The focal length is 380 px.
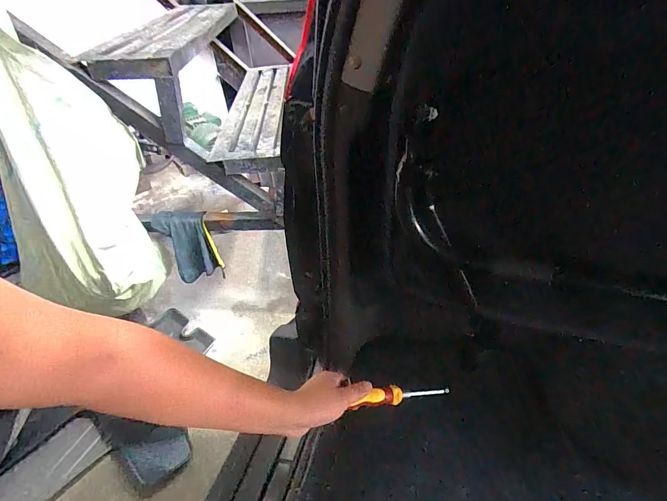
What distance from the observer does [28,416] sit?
4.104ft

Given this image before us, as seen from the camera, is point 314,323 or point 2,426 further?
point 2,426

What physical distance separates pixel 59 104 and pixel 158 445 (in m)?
1.02

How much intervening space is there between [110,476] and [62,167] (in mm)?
933

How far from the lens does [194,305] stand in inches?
65.95

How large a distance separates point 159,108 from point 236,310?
91.9cm

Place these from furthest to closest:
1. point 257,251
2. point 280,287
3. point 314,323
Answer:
point 257,251, point 280,287, point 314,323

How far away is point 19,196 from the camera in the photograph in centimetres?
95.6

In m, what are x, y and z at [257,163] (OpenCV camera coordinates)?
(-0.226, -0.258, 1.123)

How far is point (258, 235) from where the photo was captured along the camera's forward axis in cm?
203.7

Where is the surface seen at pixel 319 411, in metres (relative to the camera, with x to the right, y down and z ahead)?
(-0.019, 0.216, 0.509)

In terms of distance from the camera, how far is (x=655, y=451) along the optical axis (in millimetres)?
503

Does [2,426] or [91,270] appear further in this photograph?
[2,426]

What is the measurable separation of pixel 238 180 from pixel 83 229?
43.7 centimetres

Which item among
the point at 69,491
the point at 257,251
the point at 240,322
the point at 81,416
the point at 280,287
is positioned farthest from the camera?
the point at 257,251

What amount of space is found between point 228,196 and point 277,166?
849 millimetres

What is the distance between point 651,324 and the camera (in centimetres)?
50.7

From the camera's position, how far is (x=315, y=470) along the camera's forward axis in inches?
22.79

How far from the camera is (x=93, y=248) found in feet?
3.28

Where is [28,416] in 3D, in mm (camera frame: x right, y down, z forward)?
(-1012, 552, 1251)

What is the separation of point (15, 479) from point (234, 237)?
1.25 m

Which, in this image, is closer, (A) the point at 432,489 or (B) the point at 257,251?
(A) the point at 432,489

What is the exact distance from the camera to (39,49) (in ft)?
2.95
